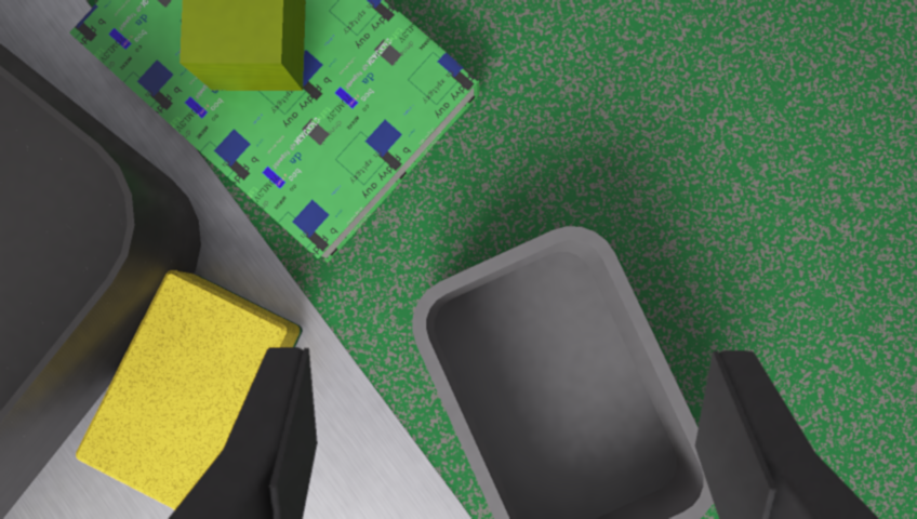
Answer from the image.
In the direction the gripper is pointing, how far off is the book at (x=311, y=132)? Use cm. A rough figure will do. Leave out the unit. 31
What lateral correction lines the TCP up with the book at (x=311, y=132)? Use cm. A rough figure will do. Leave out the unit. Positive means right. -8
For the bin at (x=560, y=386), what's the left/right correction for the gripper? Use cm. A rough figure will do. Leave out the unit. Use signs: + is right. 4
